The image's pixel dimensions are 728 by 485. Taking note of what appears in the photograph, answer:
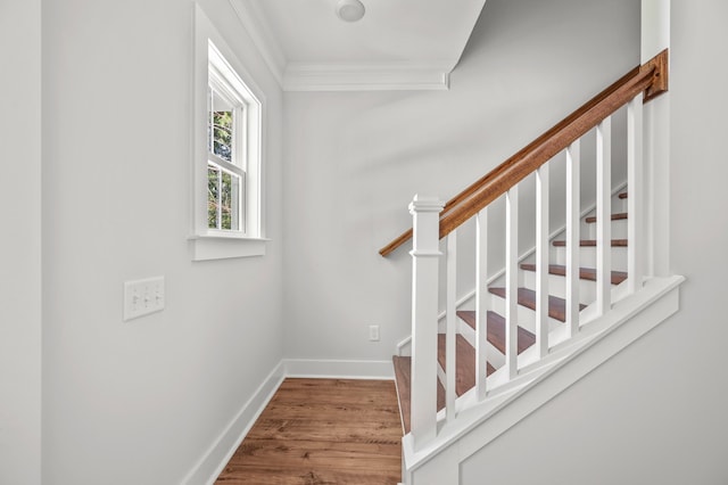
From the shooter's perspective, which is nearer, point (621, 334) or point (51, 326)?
point (51, 326)

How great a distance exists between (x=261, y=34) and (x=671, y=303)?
2.36 m

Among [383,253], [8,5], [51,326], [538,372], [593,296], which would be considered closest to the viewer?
[8,5]

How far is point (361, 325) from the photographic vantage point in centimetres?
259

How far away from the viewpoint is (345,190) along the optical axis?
259 centimetres

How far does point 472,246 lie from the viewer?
2561mm

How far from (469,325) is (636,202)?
1.19 meters

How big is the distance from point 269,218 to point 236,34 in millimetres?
1054

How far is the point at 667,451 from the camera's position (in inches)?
48.4

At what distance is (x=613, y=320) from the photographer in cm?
122

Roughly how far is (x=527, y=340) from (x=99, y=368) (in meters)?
1.61

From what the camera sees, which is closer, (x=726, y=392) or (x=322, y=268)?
(x=726, y=392)

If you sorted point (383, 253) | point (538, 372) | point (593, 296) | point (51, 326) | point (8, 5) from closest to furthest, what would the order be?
point (8, 5) → point (51, 326) → point (538, 372) → point (593, 296) → point (383, 253)

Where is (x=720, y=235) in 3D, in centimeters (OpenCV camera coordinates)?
(128, -3, 125)

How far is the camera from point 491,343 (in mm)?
1673

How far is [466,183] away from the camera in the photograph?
2547 mm

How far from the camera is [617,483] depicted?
4.01 ft

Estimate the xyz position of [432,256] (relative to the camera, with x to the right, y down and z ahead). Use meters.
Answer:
(0.25, 0.05, 1.25)

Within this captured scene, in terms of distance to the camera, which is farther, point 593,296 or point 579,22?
point 579,22

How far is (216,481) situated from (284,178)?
1869mm

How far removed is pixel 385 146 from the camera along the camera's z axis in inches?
102

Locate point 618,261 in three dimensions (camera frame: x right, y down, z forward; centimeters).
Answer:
(126, 9, 172)

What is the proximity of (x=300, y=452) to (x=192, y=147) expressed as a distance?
146 centimetres
